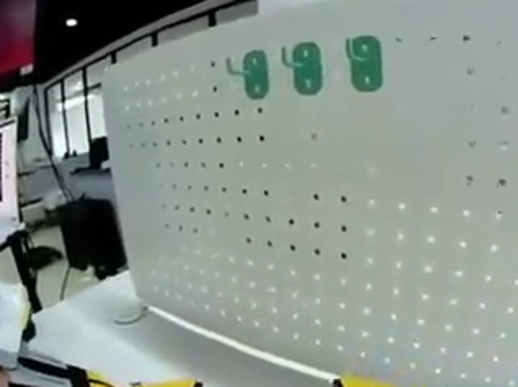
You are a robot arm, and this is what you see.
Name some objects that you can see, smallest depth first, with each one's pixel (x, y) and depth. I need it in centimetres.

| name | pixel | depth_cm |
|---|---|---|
| green hook | [365, 54] | 23.6 |
| green hook | [306, 62] | 26.4 |
| green hook | [255, 69] | 29.1 |

